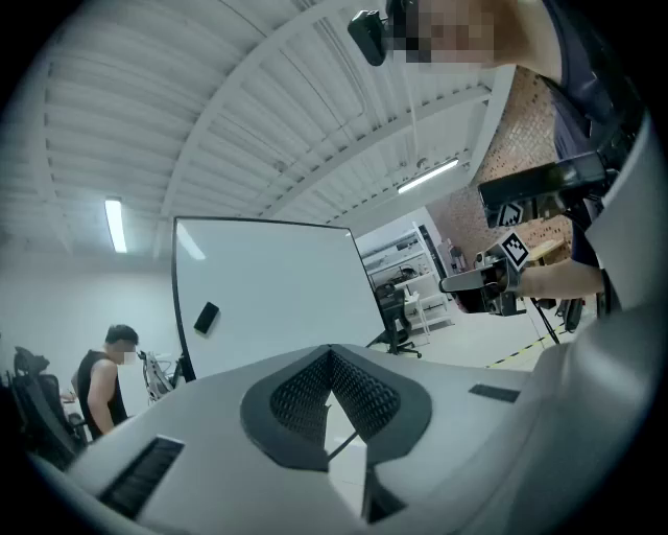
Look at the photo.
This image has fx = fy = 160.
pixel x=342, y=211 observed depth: 3544 millimeters.
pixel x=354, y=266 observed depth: 1194 millimeters.
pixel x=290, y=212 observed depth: 2883 millimeters.
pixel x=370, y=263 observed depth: 3676 millimeters.
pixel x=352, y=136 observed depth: 1680 millimeters.
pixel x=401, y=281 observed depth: 3017 millimeters.
